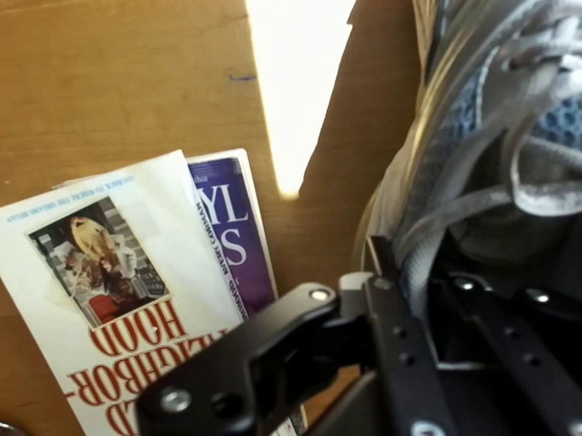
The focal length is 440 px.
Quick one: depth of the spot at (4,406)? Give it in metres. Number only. 0.314
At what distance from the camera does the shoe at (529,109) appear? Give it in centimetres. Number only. 12.4
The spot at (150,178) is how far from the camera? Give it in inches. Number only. 8.4
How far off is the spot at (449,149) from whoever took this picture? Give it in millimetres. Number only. 132
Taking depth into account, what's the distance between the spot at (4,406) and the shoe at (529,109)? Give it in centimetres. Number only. 36.1
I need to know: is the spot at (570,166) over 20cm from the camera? no
